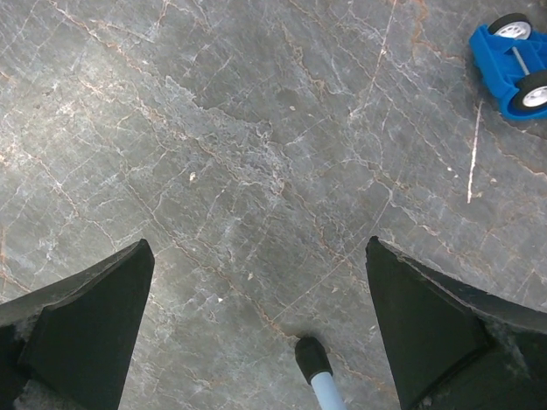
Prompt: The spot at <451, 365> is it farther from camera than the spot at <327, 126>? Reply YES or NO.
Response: NO

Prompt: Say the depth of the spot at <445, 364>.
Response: 8.7 cm

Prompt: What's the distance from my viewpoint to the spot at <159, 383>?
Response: 24.0 cm

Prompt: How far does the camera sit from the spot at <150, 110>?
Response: 22.1 cm

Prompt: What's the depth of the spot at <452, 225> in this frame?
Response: 26.2 cm

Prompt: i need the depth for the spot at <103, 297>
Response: 10.3 cm

